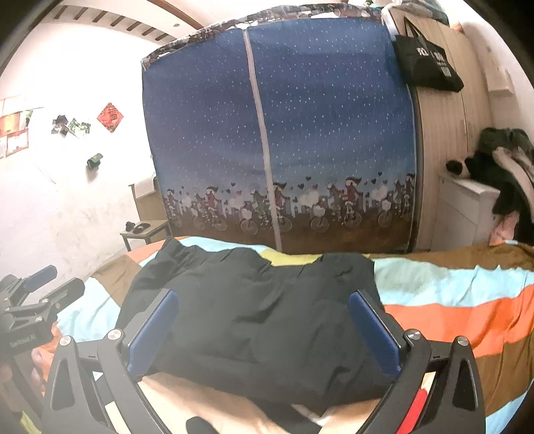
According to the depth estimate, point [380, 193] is 0.892 metres from the camera.
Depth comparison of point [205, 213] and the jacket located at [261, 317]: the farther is point [205, 213].
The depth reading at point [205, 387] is 0.267 metres.
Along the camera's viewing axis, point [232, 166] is 0.994 metres out.
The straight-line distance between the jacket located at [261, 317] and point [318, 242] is 0.830 metres.
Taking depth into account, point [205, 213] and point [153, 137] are 0.622 metres apart.
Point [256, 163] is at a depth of 0.960 metres.
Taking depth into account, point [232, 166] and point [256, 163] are 0.126 metres apart.
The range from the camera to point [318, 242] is 1.048 metres.
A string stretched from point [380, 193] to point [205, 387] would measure 1.032 metres.
